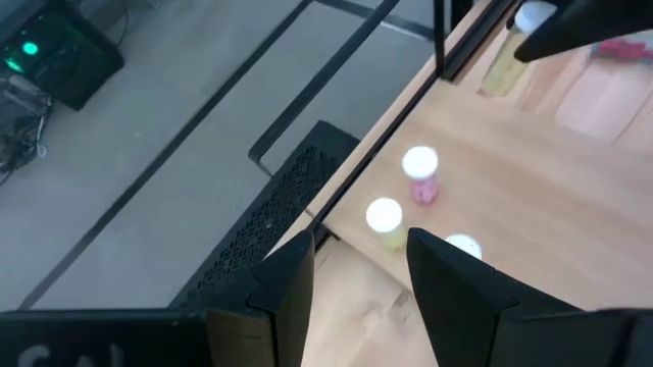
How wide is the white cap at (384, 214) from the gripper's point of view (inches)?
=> Roughly 1.0 in.
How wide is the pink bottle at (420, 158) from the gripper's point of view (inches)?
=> Roughly 0.9 in.
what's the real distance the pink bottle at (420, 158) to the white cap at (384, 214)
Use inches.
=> They're about 2.0 in apart.
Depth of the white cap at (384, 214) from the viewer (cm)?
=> About 24.0 cm from the camera.
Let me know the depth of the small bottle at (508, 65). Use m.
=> Close to 0.229 m.
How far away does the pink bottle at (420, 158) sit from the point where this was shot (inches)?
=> The pink bottle at (420, 158) sits about 9.9 in away.
